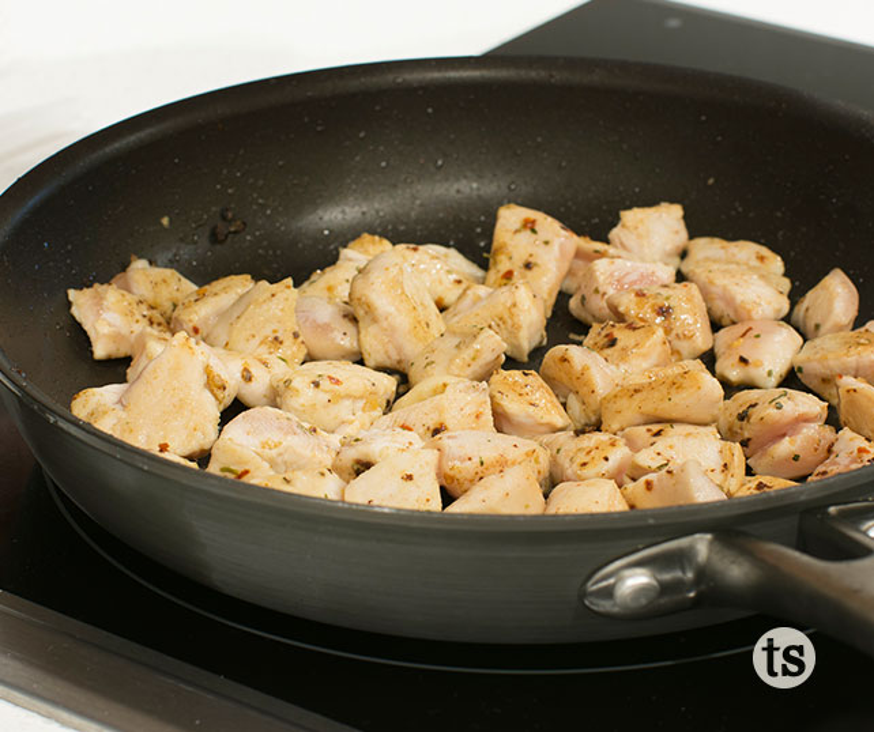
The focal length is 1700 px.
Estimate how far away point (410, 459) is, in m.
0.47
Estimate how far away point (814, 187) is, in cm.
60.9
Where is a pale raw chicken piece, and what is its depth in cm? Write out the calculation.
Pixel: (271, 444)
Edge pixels: (213, 445), (339, 442)
Apparent size = sqrt((339 - 213)^2 + (445 - 442)^2) = 126 px
Real size: about 3.7 cm
Depth = focal length * real size / apparent size = 1700 * 3.7 / 126 = 49.9 cm
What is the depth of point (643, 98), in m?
0.63
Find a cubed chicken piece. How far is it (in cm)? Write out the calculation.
Pixel: (335, 395)
Edge pixels: (277, 391), (394, 397)
Apparent size = sqrt((394 - 277)^2 + (397 - 391)^2) = 117 px
Real size: about 3.6 cm
Depth = focal length * real size / apparent size = 1700 * 3.6 / 117 = 52.3 cm
